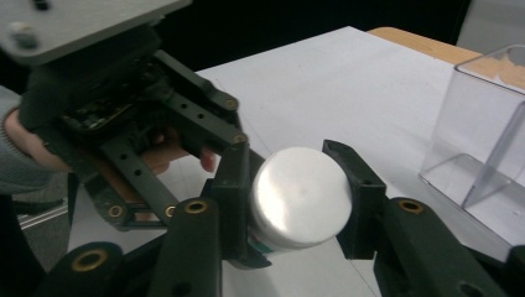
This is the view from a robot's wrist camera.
Would you mind estimating how wide the white cap is? I need it in m. Answer: 0.029 m
